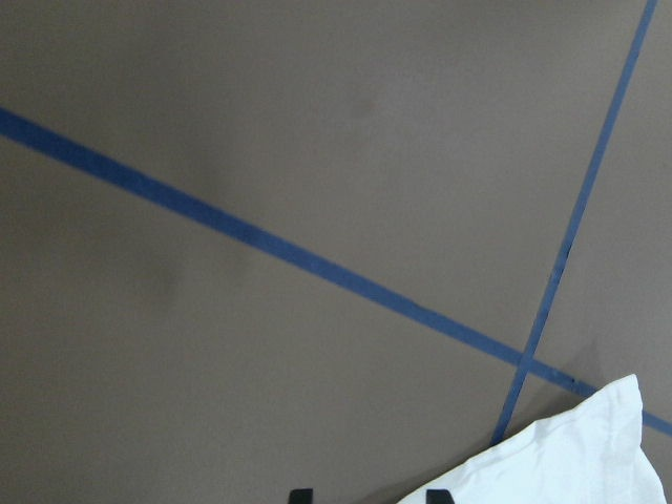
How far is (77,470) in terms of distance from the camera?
0.21 meters

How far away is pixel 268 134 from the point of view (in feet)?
0.77

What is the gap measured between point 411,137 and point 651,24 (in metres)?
0.24

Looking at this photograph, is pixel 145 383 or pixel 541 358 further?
pixel 541 358

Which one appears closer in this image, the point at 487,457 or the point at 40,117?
the point at 40,117

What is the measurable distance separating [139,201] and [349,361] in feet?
0.43

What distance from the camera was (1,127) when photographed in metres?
0.19

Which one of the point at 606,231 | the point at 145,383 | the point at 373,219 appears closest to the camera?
the point at 145,383

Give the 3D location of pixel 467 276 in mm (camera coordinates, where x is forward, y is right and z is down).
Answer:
(292, 79, 13)

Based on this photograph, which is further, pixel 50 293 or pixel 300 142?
pixel 300 142

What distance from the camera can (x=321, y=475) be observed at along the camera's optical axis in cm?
25.8

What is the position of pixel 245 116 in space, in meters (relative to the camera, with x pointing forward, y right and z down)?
(0.228, -0.043, -0.065)

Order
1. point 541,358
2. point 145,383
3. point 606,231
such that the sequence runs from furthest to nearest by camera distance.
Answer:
point 606,231
point 541,358
point 145,383

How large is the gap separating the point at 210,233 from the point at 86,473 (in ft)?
0.38

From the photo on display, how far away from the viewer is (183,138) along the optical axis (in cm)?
21.6

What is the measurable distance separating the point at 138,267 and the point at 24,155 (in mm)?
61

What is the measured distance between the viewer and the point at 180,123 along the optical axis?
0.707 ft

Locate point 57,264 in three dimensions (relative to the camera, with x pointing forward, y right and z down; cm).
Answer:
(19.7, -11.3, 0.4)

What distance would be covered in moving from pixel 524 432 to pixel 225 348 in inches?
8.25

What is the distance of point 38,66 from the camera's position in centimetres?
19.0

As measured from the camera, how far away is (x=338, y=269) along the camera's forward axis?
0.832 ft

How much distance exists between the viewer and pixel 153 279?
214 mm

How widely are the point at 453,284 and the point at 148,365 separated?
0.17 metres
